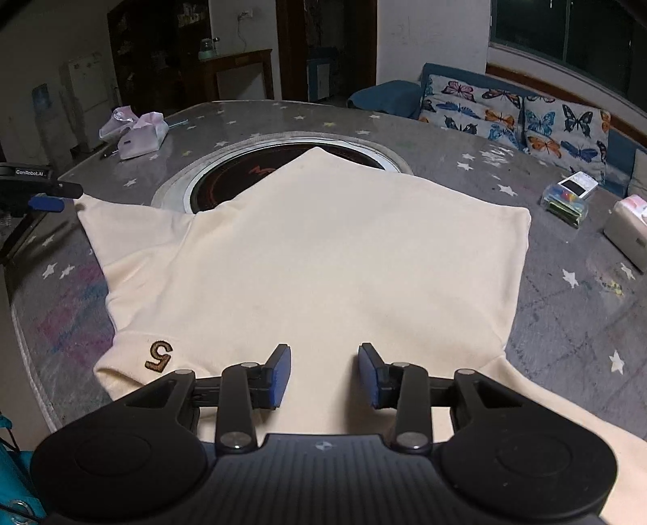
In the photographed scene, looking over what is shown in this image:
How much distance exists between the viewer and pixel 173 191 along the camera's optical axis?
341 millimetres

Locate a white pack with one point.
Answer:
[627, 230]

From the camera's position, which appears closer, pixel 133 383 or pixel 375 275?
pixel 133 383

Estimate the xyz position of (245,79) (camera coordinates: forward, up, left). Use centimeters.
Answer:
(226.5, 184.9, 71.7)

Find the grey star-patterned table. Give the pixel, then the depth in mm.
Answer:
(566,315), 184 mm

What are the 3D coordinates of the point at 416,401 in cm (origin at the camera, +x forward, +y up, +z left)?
(7.2, -3.2, -2.5)

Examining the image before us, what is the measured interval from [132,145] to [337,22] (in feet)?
12.814

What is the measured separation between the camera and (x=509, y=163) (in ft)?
1.277

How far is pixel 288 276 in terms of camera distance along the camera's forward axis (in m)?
0.218

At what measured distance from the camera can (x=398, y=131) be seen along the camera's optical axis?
1.526ft

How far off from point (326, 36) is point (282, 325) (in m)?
4.207

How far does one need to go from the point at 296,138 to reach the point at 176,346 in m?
0.387

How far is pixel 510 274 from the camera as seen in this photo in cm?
20.6

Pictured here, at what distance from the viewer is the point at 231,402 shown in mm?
71

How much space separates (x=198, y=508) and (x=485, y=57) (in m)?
2.271

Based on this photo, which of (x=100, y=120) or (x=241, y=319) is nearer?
(x=241, y=319)

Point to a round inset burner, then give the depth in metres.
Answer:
[239,178], 0.354 metres

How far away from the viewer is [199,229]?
10.03 inches

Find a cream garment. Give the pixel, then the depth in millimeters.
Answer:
(324, 259), 231 millimeters

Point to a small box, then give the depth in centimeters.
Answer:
(568, 198), 28.5 centimeters

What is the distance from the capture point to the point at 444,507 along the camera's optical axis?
1.38 inches

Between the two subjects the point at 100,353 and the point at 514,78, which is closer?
the point at 100,353
